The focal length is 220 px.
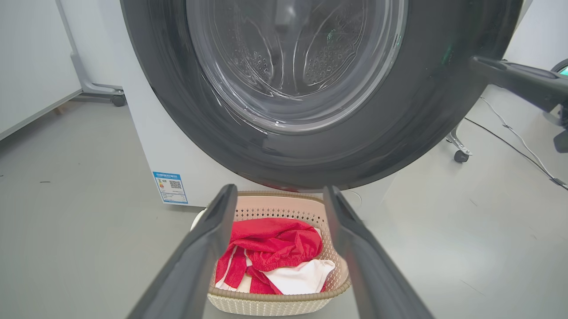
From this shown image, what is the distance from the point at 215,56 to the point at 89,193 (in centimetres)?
56.1

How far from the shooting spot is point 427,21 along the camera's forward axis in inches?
10.86

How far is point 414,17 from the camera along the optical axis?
280mm

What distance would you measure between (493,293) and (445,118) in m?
0.541

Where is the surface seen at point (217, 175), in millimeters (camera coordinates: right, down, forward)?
(-155, 9, 501)

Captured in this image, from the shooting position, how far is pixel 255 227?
46.0 cm

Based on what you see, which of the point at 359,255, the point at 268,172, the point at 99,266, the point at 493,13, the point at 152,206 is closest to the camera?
the point at 359,255

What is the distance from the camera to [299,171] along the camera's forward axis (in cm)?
33.8

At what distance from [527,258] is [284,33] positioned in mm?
887

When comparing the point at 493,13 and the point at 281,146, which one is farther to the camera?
the point at 281,146

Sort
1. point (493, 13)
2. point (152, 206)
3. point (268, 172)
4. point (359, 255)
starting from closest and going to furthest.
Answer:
point (359, 255), point (493, 13), point (268, 172), point (152, 206)

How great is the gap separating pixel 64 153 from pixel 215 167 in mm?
655

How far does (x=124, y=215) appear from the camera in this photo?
55.6 centimetres

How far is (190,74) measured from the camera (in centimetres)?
35.5

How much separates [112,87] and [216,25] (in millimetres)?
956

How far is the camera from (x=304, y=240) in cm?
42.7

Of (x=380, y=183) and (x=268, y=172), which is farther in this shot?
(x=380, y=183)

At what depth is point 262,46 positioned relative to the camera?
371mm

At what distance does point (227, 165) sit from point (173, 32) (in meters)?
0.224

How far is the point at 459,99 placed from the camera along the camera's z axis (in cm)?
22.1

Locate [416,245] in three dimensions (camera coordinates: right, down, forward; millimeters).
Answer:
(361, 203, 588)

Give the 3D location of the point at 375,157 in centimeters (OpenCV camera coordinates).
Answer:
(12.4, -2.0, 29.5)

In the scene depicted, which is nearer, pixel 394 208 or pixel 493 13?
pixel 493 13
